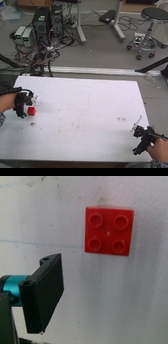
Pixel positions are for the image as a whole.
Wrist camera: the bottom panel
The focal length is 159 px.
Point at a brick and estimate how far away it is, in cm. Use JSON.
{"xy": [110, 231], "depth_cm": 10.8}
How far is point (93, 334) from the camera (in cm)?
18.5
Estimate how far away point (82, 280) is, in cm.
16.4
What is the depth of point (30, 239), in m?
0.16
